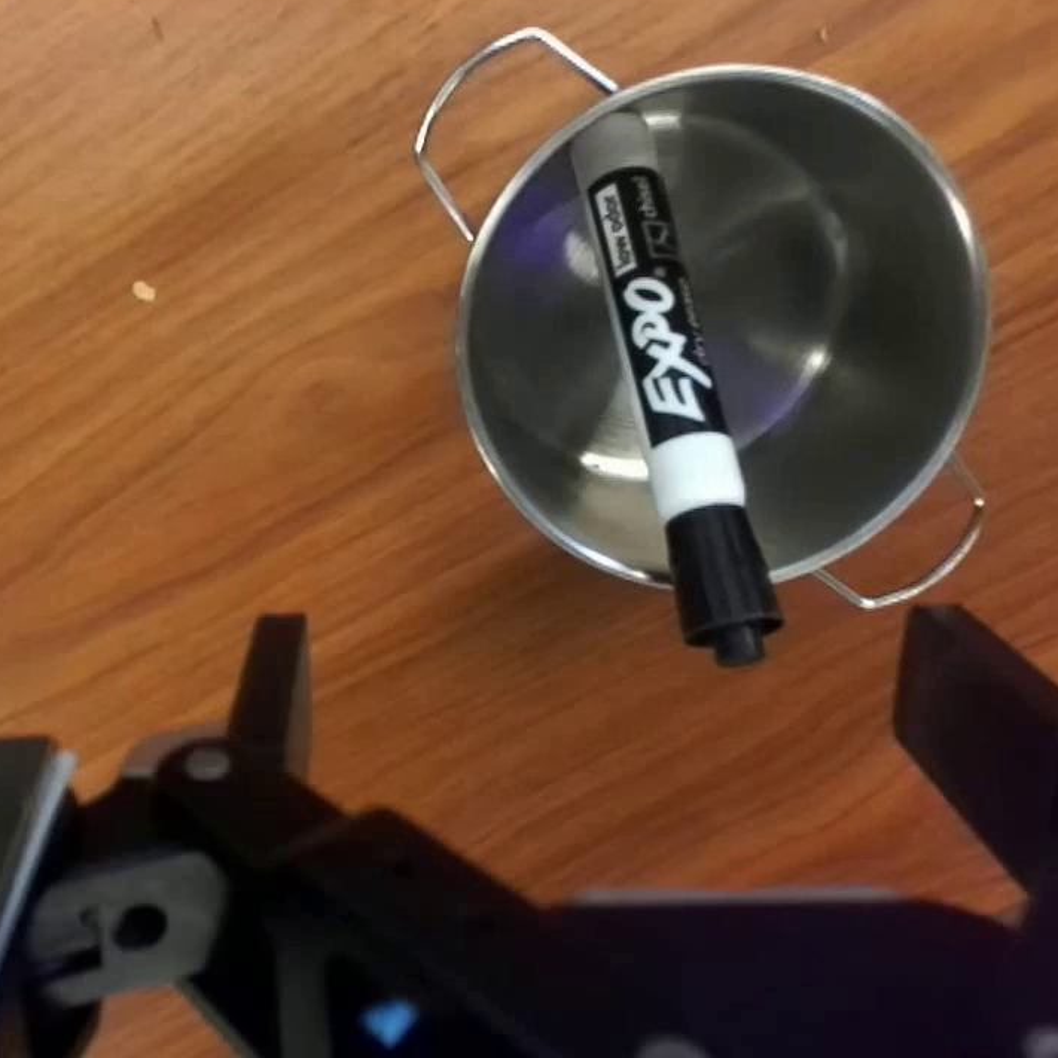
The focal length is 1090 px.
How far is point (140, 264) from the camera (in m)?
0.272
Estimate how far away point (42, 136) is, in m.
0.263
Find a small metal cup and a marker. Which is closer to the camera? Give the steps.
Small metal cup: at (832, 249), depth ≈ 23.4 cm
Marker: at (720, 572), depth ≈ 19.1 cm
Comparison: 19.1 < 23.4
Answer: marker
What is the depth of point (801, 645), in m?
0.297
